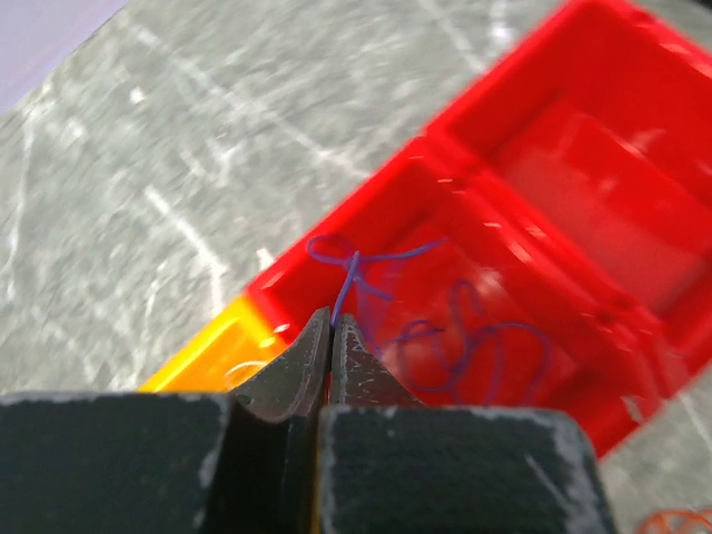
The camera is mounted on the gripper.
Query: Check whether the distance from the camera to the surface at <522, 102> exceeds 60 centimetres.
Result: No.
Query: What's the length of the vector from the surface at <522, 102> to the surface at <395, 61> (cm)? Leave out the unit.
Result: 11.2
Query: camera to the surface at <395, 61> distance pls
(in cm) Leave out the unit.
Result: 32.1
